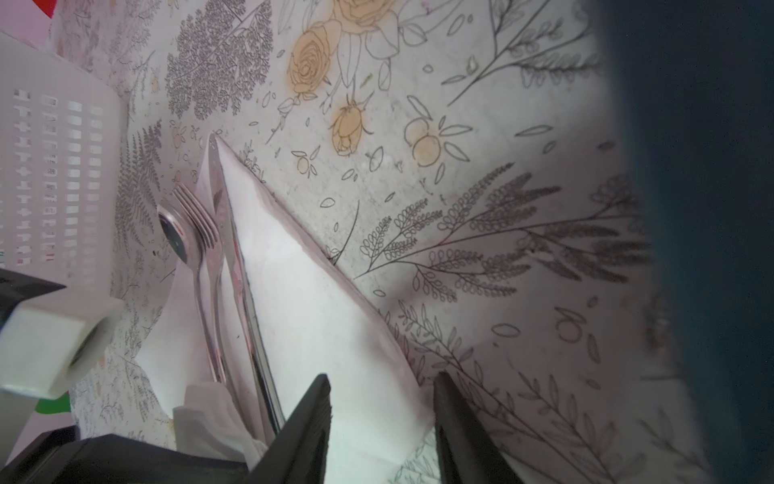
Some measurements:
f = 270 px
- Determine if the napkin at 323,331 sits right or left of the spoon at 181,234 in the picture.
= right
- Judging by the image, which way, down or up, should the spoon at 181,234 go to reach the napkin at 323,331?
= down
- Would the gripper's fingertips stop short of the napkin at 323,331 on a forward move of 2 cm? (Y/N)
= Y
